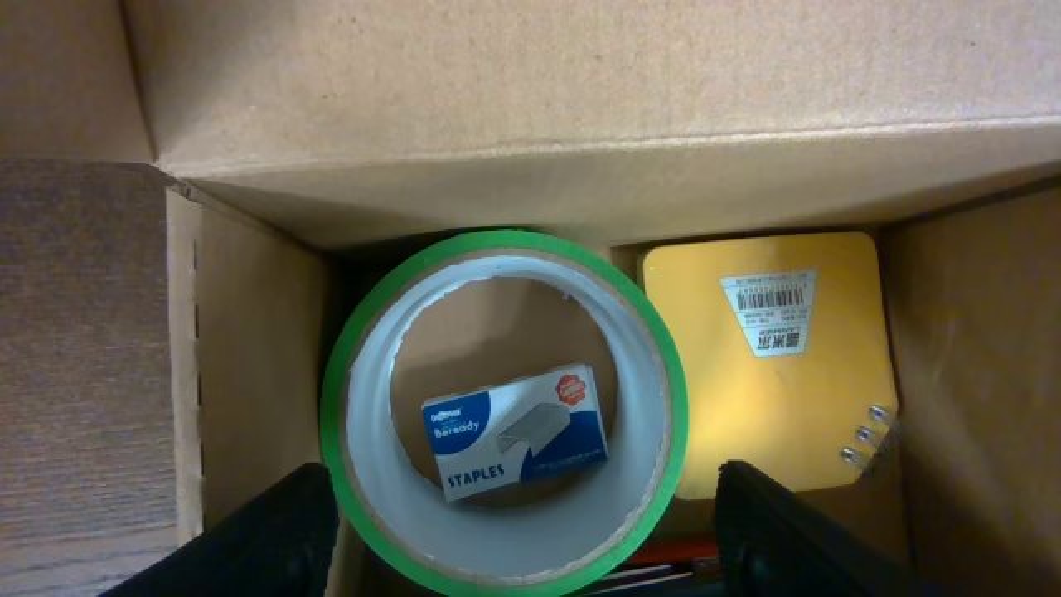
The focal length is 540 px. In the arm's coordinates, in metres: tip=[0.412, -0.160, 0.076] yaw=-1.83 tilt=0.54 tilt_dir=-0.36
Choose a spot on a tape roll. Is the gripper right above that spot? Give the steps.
Tape roll: at (532, 549)
Spot straight below the gripper: (514, 429)
Offset right in the picture ≈ 0.005 m
Offset up in the picture ≈ -0.027 m
Picture right, in the arm's axes = (cos(yaw), sin(yaw)) = (cos(-1.83), sin(-1.83)) = (-0.256, -0.967)
Picture up, in the arm's axes = (-sin(yaw), cos(yaw)) = (0.967, -0.256)
Move = offset right * picture right + offset up * picture up = 0.005 * (-0.256, -0.967) + (-0.027) * (0.967, -0.256) = (-0.027, 0.002) m
New position = tip + move = (0.412, -0.160) + (-0.027, 0.002) = (0.385, -0.158) m
Length of the move = sqrt((-0.027)^2 + 0.002^2) = 0.027 m
Lined up (within 0.02 m)? 0.027 >= 0.02, so no
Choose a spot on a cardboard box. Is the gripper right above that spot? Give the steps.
Cardboard box: at (620, 123)
Spot straight below the gripper: (514, 429)
Offset right in the picture ≈ 0.015 m
Offset up in the picture ≈ 0.061 m
Picture right, in the arm's axes = (cos(yaw), sin(yaw)) = (cos(-1.83), sin(-1.83)) = (-0.256, -0.967)
Picture up, in the arm's axes = (-sin(yaw), cos(yaw)) = (0.967, -0.256)
Move = offset right * picture right + offset up * picture up = 0.015 * (-0.256, -0.967) + 0.061 * (0.967, -0.256) = (0.055, -0.030) m
New position = tip + move = (0.412, -0.160) + (0.055, -0.030) = (0.467, -0.190) m
Length of the move = sqrt(0.055^2 + (-0.030)^2) = 0.063 m
Lined up (within 0.02 m)? 0.063 >= 0.02, so no
